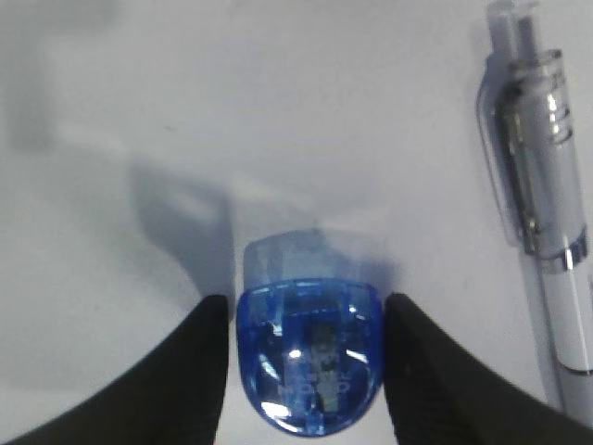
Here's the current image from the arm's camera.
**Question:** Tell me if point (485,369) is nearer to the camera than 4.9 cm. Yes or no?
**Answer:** No

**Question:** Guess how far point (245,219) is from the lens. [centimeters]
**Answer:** 11.5 cm

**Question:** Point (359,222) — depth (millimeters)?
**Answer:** 116 mm

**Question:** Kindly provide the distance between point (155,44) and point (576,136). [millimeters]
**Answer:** 100 mm

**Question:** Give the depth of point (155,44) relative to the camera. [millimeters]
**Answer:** 101 mm

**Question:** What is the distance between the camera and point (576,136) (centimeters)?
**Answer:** 10.9 cm

